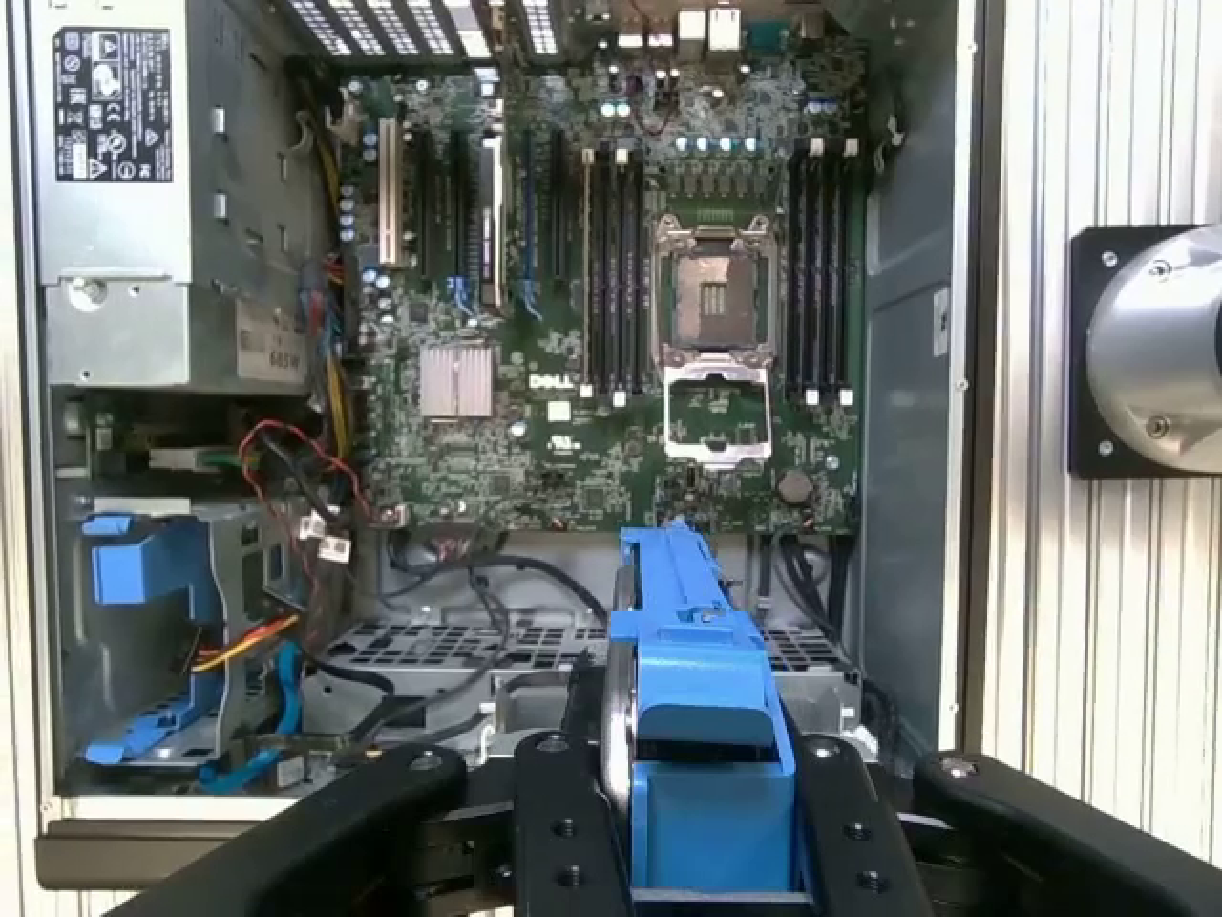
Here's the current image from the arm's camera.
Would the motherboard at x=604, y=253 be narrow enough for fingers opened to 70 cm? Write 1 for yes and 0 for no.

1

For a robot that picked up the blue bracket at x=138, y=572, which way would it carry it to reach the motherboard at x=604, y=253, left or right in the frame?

Right

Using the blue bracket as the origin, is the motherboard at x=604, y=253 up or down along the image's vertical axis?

Up

